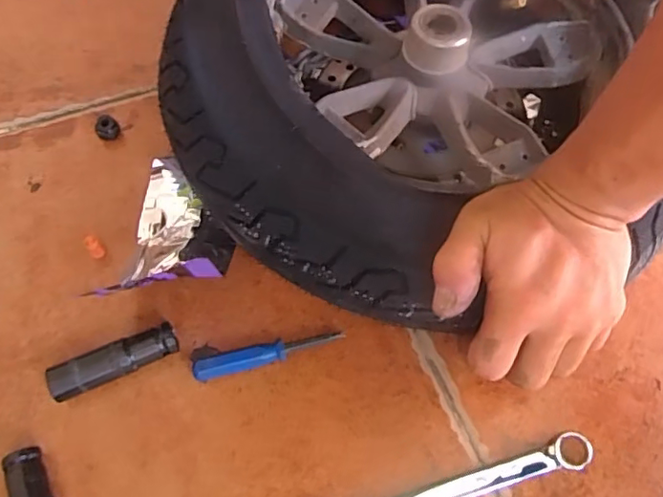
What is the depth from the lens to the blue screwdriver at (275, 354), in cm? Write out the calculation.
Edge pixels: (192, 371), (344, 334)
Real span parallel to the image plane ≈ 9.9 cm
Span in pixels = sqrt((344 - 192)^2 + (371 - 334)^2) = 156 px
Focal length ≈ 560 px
Distance = focal length * real span / span in pixels = 560 * 9.9 / 156 = 35.5 cm
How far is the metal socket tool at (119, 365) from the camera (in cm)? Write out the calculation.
Edge pixels: (48, 388), (175, 334)
Real span parallel to the image plane ≈ 8.5 cm
Span in pixels = sqrt((175 - 48)^2 + (388 - 334)^2) = 138 px
Distance = focal length * real span / span in pixels = 560 * 8.5 / 138 = 34.5 cm
